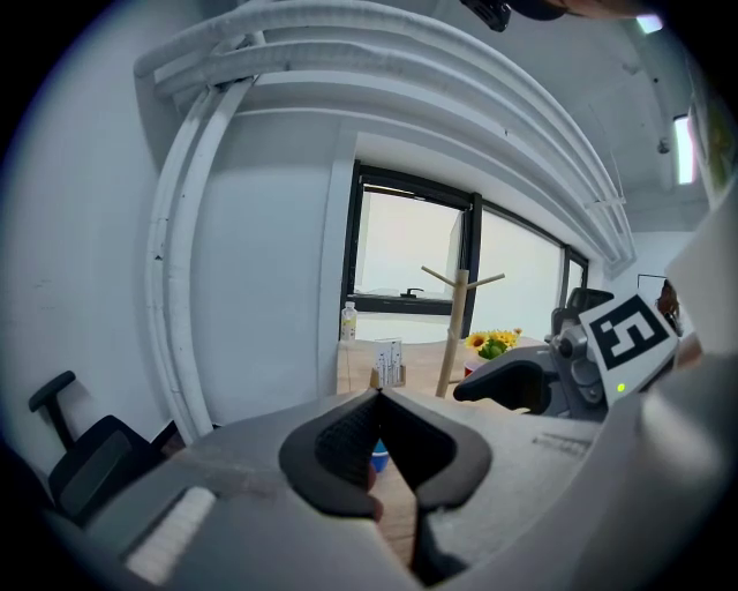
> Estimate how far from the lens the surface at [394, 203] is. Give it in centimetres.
Roughly 109.7 centimetres
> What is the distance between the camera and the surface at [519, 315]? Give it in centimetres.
Roughly 142.9 centimetres
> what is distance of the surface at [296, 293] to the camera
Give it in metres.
Roughly 0.740 metres
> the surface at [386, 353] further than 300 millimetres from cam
Yep
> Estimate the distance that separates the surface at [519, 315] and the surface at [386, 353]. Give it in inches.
Roughly 66.3 inches
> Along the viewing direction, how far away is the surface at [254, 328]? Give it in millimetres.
Roughly 724 millimetres
